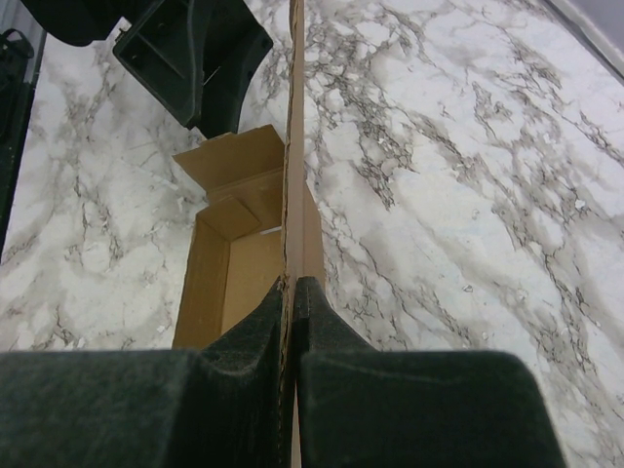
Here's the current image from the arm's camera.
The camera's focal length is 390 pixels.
The depth at the surface at <97, 133> is 0.446 metres.
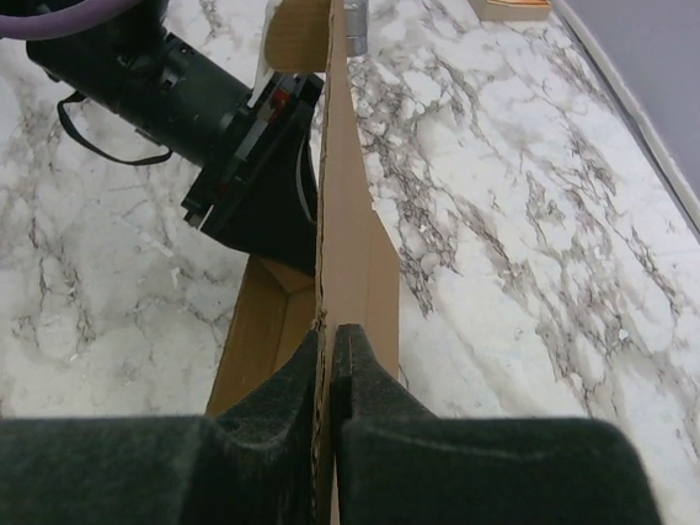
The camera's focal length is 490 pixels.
The depth at the surface at <550, 62> is 0.627 metres.
